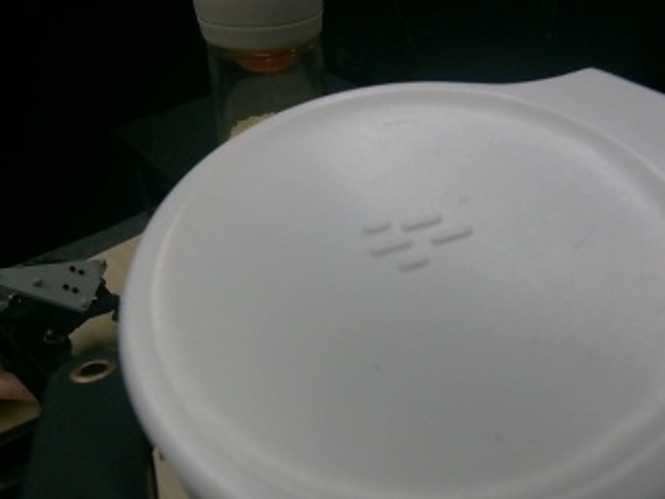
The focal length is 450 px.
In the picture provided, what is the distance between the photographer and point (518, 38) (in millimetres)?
1519

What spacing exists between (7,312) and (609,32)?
1.973 metres

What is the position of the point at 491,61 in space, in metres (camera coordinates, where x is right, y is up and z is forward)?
(0.554, 0.655, 1.541)

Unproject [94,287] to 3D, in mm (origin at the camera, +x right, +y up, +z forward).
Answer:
(-185, -30, 361)

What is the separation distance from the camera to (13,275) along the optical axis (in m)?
0.350

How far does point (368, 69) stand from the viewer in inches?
60.55

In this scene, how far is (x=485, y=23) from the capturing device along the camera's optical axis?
4.810ft

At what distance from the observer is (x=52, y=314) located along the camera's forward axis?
0.359 meters

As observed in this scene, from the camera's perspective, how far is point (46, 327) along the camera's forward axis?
360 millimetres

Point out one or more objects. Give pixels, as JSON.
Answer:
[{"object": "jar", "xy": [258, 50]}]

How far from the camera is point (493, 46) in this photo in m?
1.515

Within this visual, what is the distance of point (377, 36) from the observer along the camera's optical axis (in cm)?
147.1
